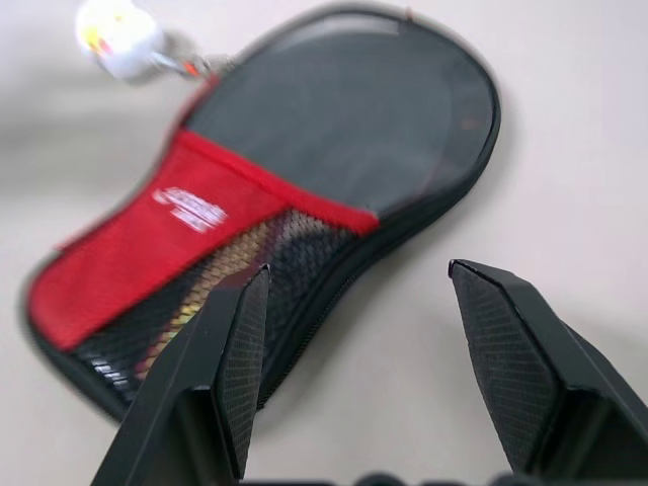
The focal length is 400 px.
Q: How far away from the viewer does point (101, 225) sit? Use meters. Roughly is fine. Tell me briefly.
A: That's 0.19 meters.
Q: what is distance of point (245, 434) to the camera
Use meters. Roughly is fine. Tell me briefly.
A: 0.07 meters, roughly.
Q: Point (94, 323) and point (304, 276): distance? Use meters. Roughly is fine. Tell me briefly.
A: 0.09 meters
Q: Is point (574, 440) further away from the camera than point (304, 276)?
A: No
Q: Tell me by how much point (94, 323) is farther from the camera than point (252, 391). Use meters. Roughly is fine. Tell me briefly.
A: Point (94, 323) sits 0.08 meters further back.
